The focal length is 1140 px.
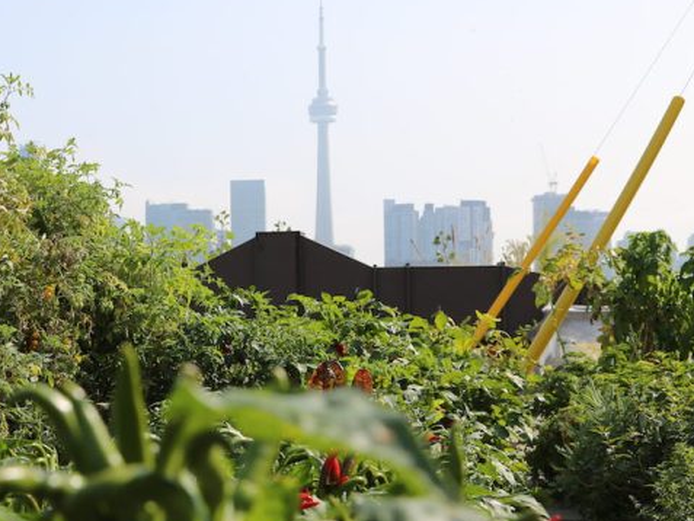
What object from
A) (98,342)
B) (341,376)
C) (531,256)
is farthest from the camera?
(531,256)

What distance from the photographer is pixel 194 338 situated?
5.21 meters

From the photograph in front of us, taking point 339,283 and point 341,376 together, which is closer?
point 341,376

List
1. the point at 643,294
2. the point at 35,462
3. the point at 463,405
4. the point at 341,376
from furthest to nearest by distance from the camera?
the point at 643,294 > the point at 463,405 > the point at 341,376 > the point at 35,462

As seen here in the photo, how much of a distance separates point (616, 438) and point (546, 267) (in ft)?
12.6

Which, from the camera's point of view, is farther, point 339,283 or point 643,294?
point 339,283

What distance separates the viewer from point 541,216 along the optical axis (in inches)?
571

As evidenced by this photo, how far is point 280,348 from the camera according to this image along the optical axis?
194 inches

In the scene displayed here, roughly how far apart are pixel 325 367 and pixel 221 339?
2254 mm

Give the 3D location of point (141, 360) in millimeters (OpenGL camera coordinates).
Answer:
(-932, -453, -5163)

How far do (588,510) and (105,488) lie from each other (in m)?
4.38

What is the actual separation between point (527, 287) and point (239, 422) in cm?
1262

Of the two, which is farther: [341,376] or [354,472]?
[341,376]

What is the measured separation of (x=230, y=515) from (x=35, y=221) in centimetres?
441

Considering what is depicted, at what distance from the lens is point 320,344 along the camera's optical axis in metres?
4.82

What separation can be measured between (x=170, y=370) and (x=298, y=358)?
0.72 meters

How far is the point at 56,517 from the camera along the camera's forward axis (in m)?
0.93

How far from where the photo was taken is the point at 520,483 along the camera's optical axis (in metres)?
4.14

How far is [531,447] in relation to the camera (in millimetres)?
5479

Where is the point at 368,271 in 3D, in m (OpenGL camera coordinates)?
(0.26, -0.13, -13.41)

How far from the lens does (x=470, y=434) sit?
358cm

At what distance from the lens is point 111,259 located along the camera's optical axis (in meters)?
5.21

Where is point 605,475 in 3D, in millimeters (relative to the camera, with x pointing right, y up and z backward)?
(1054, -874, -4661)
